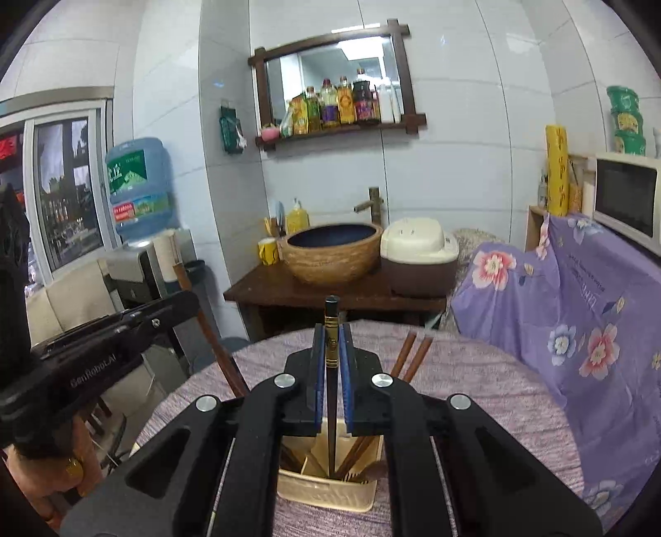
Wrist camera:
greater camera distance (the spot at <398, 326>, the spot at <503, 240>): spot at <503, 240>
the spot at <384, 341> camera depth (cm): 55.3
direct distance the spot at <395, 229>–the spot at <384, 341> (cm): 35.1
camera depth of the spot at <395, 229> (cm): 74.5
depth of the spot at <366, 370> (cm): 8.9
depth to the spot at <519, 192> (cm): 88.9
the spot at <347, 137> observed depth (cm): 102.5
